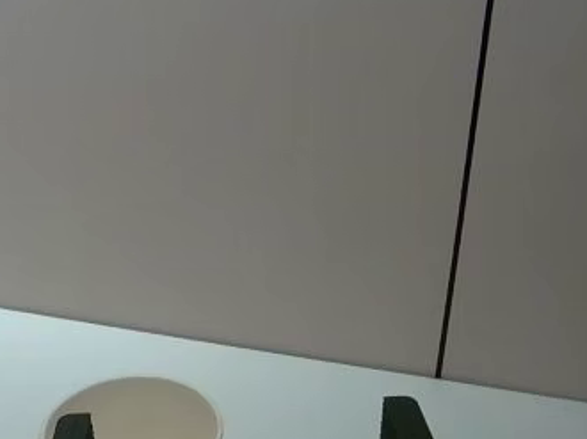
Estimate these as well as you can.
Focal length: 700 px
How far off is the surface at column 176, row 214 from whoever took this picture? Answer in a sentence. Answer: The surface at column 176, row 214 appears at a camera distance of 22.3 inches.
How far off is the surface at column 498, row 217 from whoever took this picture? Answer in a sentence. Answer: The surface at column 498, row 217 appears at a camera distance of 20.0 inches.
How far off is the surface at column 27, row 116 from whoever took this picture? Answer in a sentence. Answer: The surface at column 27, row 116 appears at a camera distance of 22.1 inches.
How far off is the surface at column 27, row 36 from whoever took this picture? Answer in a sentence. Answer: The surface at column 27, row 36 appears at a camera distance of 21.0 inches.
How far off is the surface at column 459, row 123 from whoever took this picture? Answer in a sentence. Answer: The surface at column 459, row 123 appears at a camera distance of 19.3 inches.
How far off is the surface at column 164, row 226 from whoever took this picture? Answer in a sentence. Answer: The surface at column 164, row 226 appears at a camera distance of 22.6 inches.
